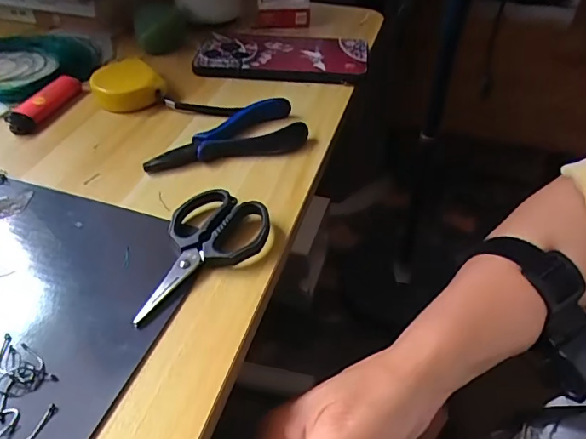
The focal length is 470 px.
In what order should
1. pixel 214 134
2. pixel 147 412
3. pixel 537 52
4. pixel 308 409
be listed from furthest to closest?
pixel 537 52 > pixel 214 134 > pixel 308 409 > pixel 147 412

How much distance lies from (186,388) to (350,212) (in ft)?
4.446

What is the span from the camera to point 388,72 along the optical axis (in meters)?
1.016

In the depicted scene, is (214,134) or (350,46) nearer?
(214,134)

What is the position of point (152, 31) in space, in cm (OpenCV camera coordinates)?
(-13.9, -18.6, 46.8)

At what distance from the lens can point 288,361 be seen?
1091 mm

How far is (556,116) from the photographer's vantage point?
1.414 metres

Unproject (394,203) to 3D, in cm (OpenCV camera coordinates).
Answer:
(34.3, -5.3, 159.7)

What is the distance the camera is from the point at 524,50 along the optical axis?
3.741 feet

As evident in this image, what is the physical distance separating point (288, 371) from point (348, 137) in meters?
0.643

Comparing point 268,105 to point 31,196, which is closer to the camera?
point 31,196

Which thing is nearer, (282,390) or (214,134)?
(214,134)

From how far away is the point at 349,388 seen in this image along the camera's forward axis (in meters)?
0.239

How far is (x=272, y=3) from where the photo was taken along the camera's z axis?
0.530 m

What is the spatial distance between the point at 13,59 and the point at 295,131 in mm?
307

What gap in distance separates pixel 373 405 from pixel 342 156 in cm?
118.7

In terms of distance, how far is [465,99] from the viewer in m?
1.218

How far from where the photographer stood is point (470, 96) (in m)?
1.210

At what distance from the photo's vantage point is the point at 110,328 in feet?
0.794

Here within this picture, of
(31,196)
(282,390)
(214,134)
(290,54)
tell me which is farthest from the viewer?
(282,390)

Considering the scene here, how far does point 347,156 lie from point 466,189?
17.45 inches

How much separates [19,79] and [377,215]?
1.199 metres

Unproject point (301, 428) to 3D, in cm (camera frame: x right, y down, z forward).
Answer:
(0.4, 10.6, 23.9)
